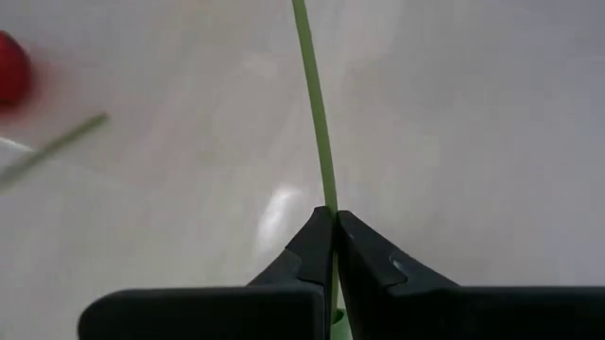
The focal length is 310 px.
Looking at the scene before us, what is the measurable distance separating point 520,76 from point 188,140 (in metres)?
0.219

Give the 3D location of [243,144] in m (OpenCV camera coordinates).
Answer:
(-0.040, -0.018, 0.199)

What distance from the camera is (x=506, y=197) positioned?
0.178 metres

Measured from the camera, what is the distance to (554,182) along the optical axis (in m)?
0.177

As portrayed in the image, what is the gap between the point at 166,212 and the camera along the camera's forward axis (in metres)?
0.194

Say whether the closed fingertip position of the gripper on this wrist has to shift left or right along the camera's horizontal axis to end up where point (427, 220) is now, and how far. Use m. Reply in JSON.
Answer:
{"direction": "right", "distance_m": 0.061}

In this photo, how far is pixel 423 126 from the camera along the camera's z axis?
0.192 metres

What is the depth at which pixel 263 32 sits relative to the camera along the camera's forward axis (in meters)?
0.217

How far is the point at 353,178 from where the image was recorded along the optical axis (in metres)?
0.188

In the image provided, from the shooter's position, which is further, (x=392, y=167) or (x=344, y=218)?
(x=392, y=167)

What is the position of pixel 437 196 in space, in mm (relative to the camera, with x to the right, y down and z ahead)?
(78, 14, 181)

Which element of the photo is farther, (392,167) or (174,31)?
(174,31)

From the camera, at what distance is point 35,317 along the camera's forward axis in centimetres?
18.5

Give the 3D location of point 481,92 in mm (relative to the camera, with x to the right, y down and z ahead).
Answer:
(112, -51, 194)

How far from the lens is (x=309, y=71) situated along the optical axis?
20.7cm

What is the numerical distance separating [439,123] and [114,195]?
8.42 inches

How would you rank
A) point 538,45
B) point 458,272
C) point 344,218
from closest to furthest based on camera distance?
point 344,218 < point 458,272 < point 538,45

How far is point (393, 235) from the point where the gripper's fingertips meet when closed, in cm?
8.2

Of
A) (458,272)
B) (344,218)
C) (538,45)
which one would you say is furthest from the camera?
(538,45)

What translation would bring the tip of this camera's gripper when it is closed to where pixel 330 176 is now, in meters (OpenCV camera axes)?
(0.005, -0.017, 0.079)

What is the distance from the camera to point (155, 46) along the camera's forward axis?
0.730ft

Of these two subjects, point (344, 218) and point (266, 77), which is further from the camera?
point (266, 77)

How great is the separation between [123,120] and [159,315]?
0.699 ft

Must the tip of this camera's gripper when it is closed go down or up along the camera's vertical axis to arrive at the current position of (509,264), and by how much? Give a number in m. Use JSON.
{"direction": "down", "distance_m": 0.032}

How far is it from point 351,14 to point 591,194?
0.185 m

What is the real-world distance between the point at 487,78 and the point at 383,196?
0.103 meters

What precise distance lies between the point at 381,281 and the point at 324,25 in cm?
19.8
